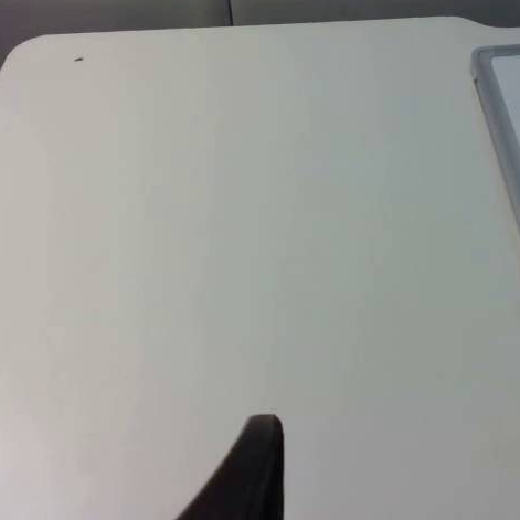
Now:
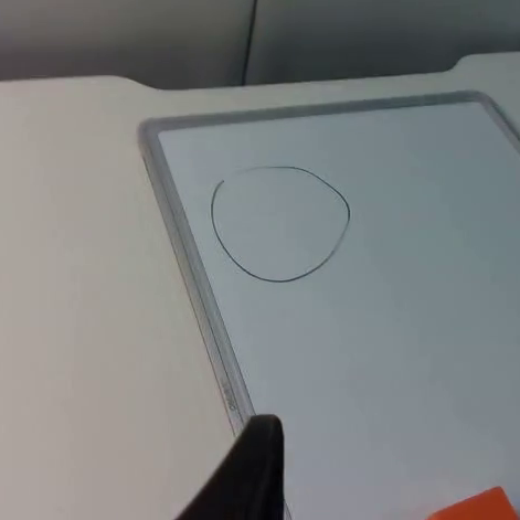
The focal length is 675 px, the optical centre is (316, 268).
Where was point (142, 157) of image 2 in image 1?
[475, 78]
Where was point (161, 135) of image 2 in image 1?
[494, 60]
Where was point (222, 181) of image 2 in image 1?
out of view
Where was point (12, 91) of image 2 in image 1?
[367, 27]
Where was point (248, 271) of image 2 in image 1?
out of view
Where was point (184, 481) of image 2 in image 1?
[497, 335]
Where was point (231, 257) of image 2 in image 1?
out of view
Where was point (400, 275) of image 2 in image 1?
out of view
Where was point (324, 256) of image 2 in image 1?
out of view
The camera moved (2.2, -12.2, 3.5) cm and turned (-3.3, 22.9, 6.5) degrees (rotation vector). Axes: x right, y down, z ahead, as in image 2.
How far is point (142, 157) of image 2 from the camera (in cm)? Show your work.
Same point in image 1: (475, 78)
Lens distortion: small
Corrected for the turn = (475, 78) rotated by (3.3, -22.9, -6.5) degrees = (177, 35)
Parallax in y = 35 - 157 = -122 px
Pixels from centre = 35 - 268 = -233 px
Depth = (focal length * move down - pixels from centre * move ahead) / parallax = (675 * (-12.2) - (-233) * 3.5) / (-122) = (-8235 - (-815.5)) / (-122) = -7419.5 / (-122) = 60.8 cm
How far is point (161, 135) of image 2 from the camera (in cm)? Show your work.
Same point in image 1: (494, 60)
Lens distortion: small
Corrected for the turn = (494, 60) rotated by (3.3, -22.9, -6.5) degrees = (194, 17)
Parallax in y = 17 - 135 = -118 px
Pixels from centre = 17 - 268 = -251 px
Depth = (focal length * move down - pixels from centre * move ahead) / parallax = (675 * (-12.2) - (-251) * 3.5) / (-118) = (-8235 - (-878.5)) / (-118) = -7356.5 / (-118) = 62.3 cm
